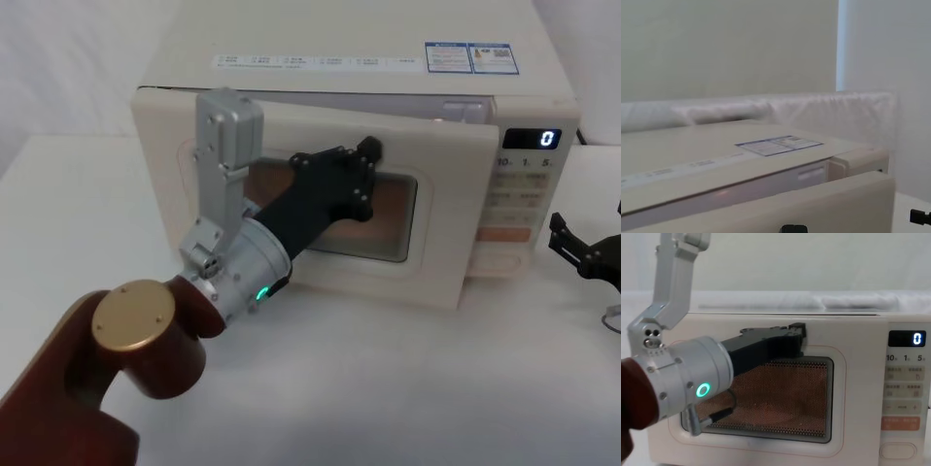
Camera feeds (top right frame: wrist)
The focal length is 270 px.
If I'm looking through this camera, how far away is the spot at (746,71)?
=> 697 mm
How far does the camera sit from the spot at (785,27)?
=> 781 mm
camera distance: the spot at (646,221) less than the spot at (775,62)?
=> yes
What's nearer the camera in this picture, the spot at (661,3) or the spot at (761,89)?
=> the spot at (661,3)
